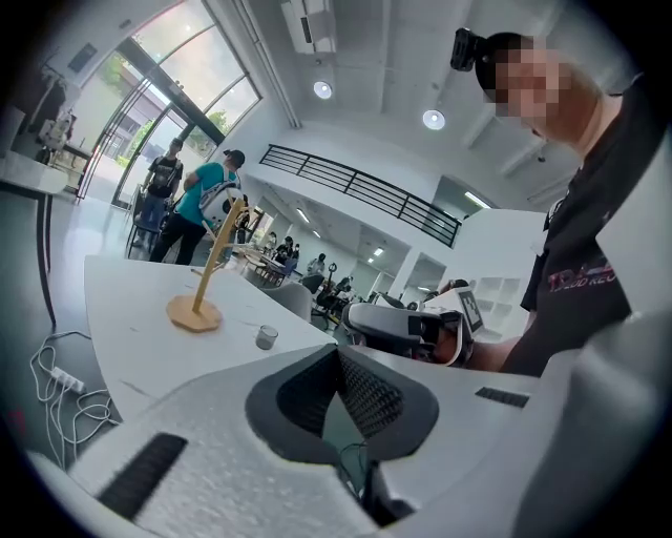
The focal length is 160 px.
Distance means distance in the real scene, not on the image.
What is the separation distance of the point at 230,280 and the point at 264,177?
4.772 meters

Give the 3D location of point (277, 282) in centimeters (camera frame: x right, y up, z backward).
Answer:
(-146.1, -37.0, -383.6)

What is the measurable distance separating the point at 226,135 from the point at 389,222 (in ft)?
15.830

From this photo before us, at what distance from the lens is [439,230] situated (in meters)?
3.610

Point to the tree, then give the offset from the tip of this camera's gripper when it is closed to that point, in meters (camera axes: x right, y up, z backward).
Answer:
[200,298], offset (-0.369, -0.030, -0.232)

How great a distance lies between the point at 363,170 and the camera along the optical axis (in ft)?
12.546

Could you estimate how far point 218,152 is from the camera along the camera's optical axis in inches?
115.04

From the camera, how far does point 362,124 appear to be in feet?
12.223

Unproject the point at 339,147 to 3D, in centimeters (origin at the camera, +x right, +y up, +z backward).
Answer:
(10.4, 342.7, -391.0)

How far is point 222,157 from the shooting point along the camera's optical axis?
3039mm

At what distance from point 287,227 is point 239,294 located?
5.308m

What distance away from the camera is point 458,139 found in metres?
2.856

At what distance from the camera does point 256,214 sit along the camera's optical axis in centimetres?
529.3

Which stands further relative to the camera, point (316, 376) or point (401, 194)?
point (401, 194)

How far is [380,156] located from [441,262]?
3.244 m

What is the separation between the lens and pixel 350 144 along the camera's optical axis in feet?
12.680

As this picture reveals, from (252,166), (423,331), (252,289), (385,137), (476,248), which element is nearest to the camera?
(423,331)

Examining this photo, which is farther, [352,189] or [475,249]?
[352,189]
